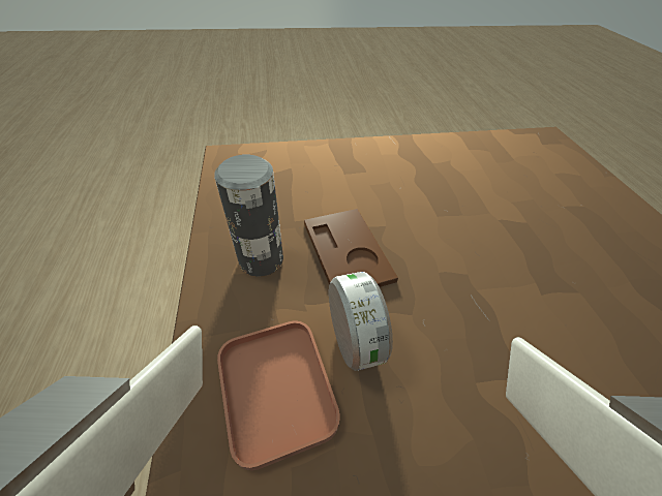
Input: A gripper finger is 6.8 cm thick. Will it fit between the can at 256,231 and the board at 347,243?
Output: nope
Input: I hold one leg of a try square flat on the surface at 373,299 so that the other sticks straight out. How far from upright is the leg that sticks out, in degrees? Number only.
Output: 9
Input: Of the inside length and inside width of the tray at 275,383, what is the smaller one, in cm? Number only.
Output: 8.6
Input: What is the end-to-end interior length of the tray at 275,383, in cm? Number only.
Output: 10.7
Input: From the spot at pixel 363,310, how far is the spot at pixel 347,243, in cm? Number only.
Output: 15.9
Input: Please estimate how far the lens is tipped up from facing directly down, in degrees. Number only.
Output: 42
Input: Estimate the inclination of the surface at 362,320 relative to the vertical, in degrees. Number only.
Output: 60
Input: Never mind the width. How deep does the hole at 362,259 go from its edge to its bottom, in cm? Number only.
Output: 0.5
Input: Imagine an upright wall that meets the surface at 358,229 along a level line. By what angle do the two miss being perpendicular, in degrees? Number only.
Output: 0
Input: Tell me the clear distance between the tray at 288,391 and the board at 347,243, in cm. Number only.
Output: 4.9
